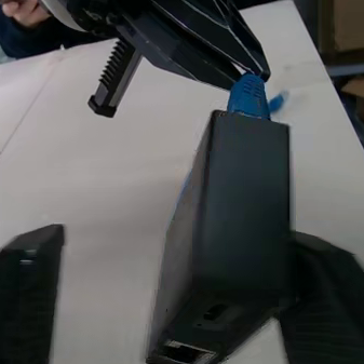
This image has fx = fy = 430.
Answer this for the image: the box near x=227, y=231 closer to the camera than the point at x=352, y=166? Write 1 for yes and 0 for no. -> 1
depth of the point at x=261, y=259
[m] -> ~0.079 metres
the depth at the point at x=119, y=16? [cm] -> ~16.3 centimetres
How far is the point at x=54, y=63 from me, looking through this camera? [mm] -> ~674 millimetres
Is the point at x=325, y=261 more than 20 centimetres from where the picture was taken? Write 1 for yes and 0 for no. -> 0
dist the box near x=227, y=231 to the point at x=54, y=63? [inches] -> ~26.0 inches
